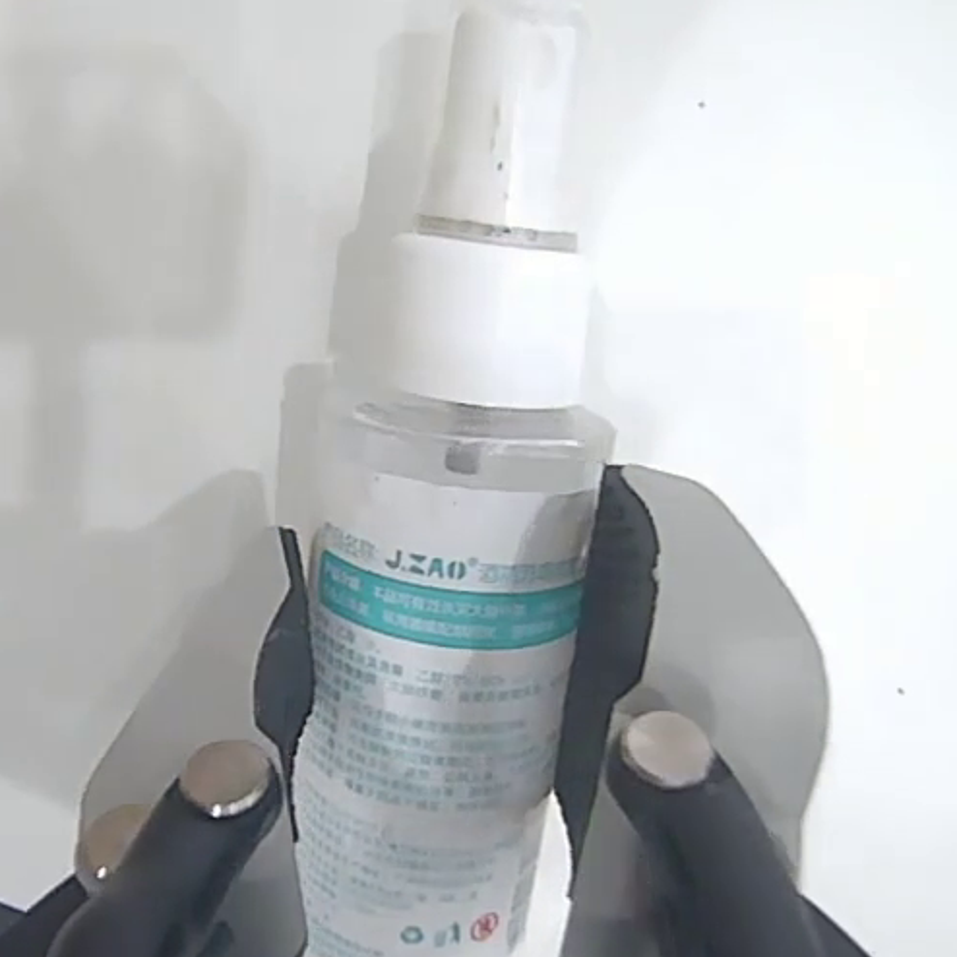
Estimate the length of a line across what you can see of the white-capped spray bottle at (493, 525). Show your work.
Real size ≈ 3.3 cm
Endpoints: (321, 510), (588, 534)
Size in pixels = √((588 − 321)² + (534 − 510)²) = 268 px
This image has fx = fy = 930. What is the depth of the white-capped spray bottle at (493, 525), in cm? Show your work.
Depth = focal length × real size ÷ size in pixels = 930 × 3.3 ÷ 268 = 11.5 cm
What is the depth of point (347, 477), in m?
0.111
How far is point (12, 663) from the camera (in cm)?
16.6
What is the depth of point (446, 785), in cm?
11.7
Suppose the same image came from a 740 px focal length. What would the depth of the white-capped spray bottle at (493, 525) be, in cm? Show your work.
Depth = focal length × real size ÷ size in pixels = 740 × 3.3 ÷ 268 = 9.1 cm
